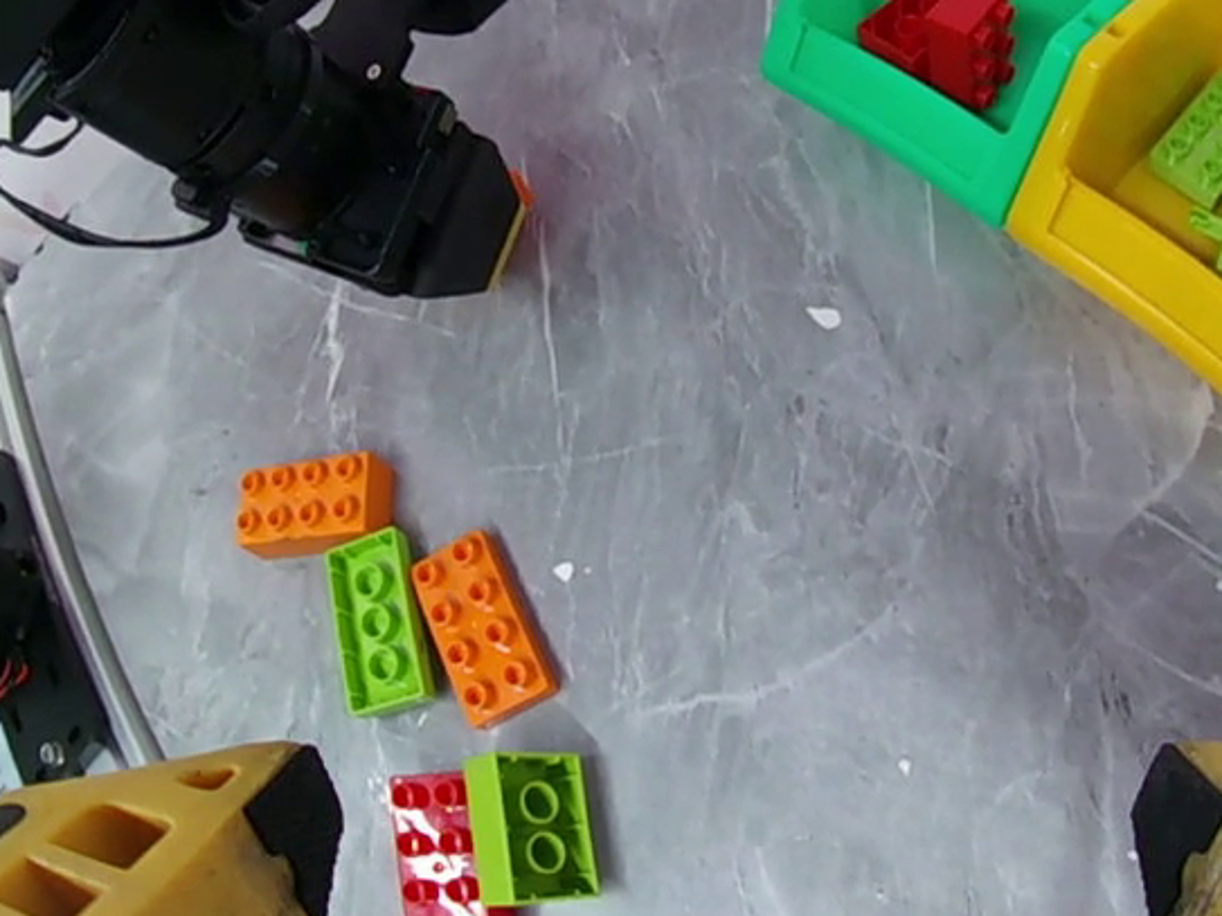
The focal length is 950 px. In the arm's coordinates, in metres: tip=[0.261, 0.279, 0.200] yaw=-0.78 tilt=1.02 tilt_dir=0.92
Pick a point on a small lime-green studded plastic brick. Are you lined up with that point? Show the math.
Small lime-green studded plastic brick: pixel (525, 800)
Spot straight below the gripper: (865, 831)
Gap right in the picture ~ -0.102 m
Gap up in the picture ~ 0.008 m
Picture right, in the arm's axes = (cos(yaw), sin(yaw)) = (cos(-0.78), sin(-0.78)) = (0.711, -0.703)
Picture up, in the arm's axes = (-sin(yaw), cos(yaw)) = (0.703, 0.711)
Move = gap right * picture right + gap up * picture up = -0.102 * (0.711, -0.703) + 0.008 * (0.703, 0.711) = (-0.067, 0.077) m
Target = tip + move = (0.261, 0.279) + (-0.067, 0.077) = (0.194, 0.356) m
Distance to move = sqrt((-0.067)**2 + 0.077**2) = 0.102 m
Lined up (within 0.02 m)? 0.102 >= 0.02, so no
